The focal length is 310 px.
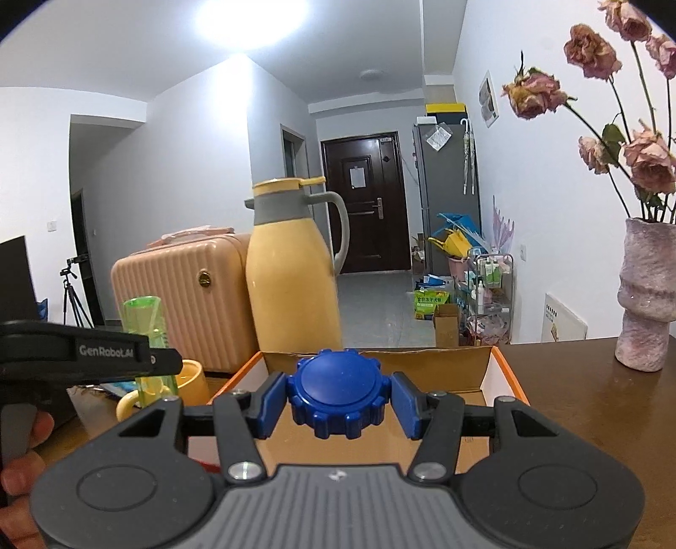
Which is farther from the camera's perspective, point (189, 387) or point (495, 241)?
point (495, 241)

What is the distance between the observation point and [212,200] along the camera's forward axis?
106.10 inches

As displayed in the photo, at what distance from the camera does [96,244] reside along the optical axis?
3289 mm

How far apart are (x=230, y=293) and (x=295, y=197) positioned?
0.583 ft

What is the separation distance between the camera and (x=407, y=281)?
412.0 centimetres

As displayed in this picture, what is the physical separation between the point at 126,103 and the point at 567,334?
415.9 centimetres

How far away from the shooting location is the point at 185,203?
2.77 metres

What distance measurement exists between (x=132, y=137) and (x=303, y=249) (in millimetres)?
3777

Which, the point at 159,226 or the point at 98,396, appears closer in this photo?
the point at 98,396

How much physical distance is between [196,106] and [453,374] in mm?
3321

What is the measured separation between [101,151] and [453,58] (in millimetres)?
4357

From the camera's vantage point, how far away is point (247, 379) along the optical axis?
0.40 metres

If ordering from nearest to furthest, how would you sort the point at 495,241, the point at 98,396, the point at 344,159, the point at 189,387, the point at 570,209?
the point at 189,387, the point at 98,396, the point at 570,209, the point at 495,241, the point at 344,159

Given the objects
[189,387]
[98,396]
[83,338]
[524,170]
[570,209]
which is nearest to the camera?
[83,338]

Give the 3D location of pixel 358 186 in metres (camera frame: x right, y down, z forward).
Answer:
(0.290, -1.757, 4.420)

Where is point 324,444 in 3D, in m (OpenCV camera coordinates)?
(-0.017, 0.163, 0.340)

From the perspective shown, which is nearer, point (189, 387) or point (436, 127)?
point (189, 387)

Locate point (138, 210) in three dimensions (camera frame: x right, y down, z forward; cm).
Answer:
(-228.8, -107.7, 294.4)

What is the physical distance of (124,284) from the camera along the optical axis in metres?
0.50

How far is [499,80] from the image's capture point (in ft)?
4.37

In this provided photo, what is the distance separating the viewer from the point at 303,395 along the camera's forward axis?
128 millimetres

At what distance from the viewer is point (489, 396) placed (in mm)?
356

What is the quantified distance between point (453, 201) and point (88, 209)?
4.55 meters
